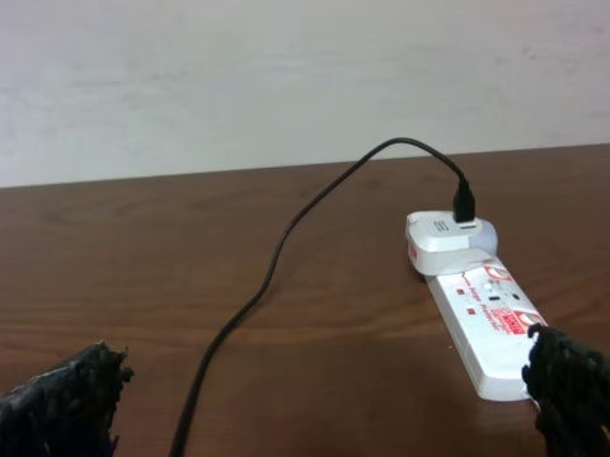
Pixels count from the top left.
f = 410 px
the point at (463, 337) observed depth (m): 0.29
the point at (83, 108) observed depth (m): 0.57
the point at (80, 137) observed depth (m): 0.59
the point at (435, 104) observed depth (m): 0.58
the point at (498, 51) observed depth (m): 0.55
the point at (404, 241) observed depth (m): 0.42
